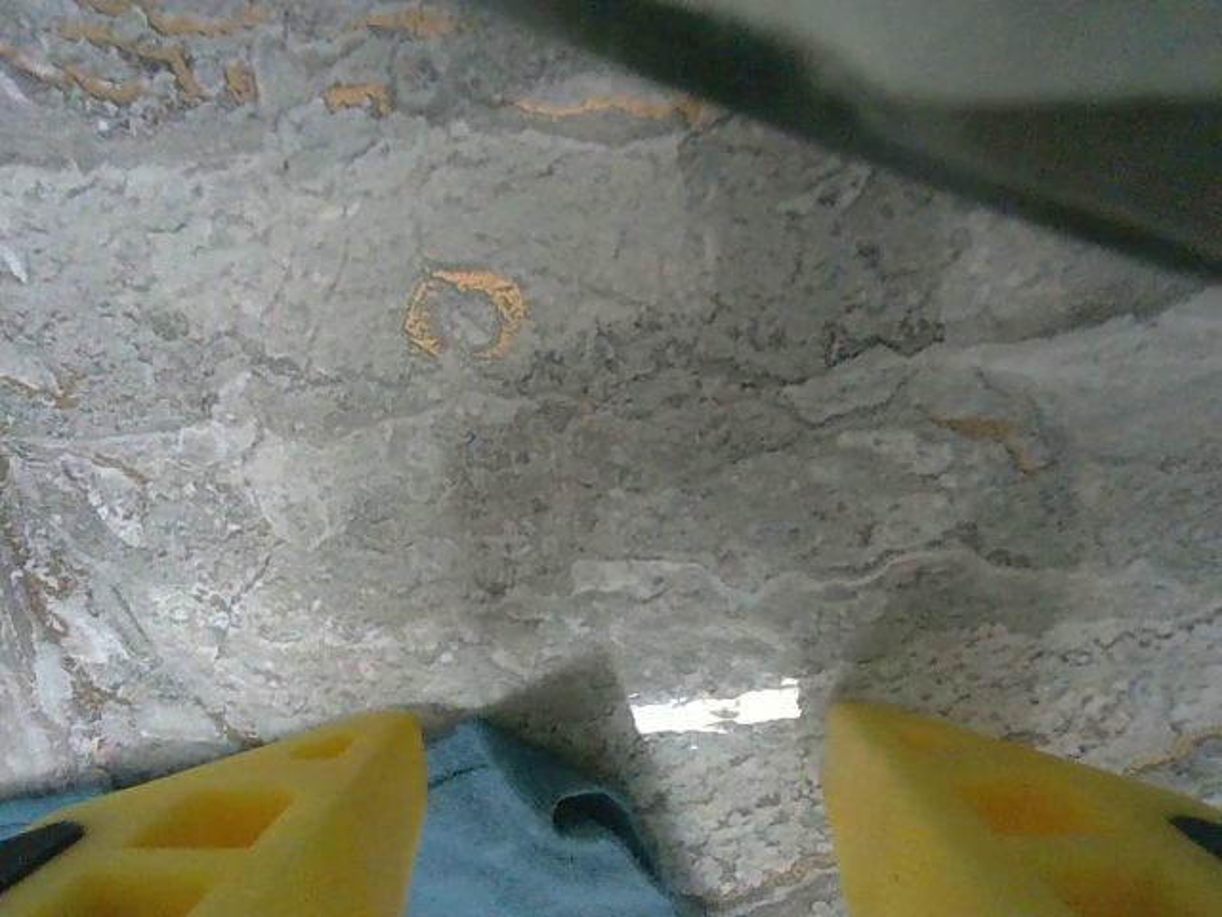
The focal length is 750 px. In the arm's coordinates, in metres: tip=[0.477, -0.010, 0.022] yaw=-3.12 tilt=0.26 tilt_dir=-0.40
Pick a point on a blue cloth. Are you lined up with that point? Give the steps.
Blue cloth: pixel (527, 839)
Spot straight below the gripper: (631, 711)
Offset right in the picture ≈ -0.014 m
Offset up in the picture ≈ -0.022 m
Picture right, in the arm's axes = (cos(yaw), sin(yaw)) = (cos(-3.12), sin(-3.12)) = (-1.000, -0.022)
Picture up, in the arm's axes = (-sin(yaw), cos(yaw)) = (0.022, -1.000)
Move = offset right · picture right + offset up · picture up = -0.014 · (-1.000, -0.022) + (-0.022) · (0.022, -1.000) = (0.014, 0.022) m
Target = tip + move = (0.477, -0.010) + (0.014, 0.022) = (0.491, 0.012) m
Length of the move = √(0.014² + 0.022²) = 0.026 m
Lined up (within 0.02 m)? 0.026 ≥ 0.02, so no
